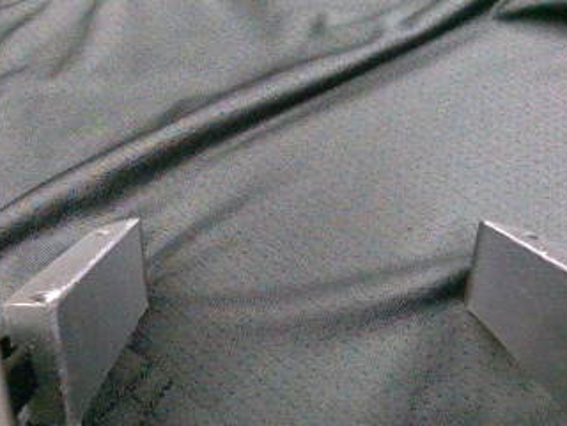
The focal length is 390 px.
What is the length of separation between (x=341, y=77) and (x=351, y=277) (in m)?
0.075

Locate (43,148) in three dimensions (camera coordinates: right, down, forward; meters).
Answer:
(-0.083, -0.022, 0.130)

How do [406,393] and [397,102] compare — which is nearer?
[406,393]

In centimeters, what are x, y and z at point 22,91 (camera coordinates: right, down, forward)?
(-9.7, -4.5, 14.0)

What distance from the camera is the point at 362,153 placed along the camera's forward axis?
132 millimetres

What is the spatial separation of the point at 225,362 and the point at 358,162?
2.99 inches

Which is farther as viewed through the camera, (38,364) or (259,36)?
(259,36)

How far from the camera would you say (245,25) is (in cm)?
15.2

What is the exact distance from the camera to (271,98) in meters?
0.135

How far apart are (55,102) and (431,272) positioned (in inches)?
5.59

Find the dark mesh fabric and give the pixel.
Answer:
(305,267)

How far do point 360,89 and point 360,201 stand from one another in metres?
0.046

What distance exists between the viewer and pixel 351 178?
12.8 cm

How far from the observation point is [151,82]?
0.466 feet

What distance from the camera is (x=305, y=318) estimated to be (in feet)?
0.350

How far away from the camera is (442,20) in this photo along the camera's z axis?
0.154 m

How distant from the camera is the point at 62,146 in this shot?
0.426 feet
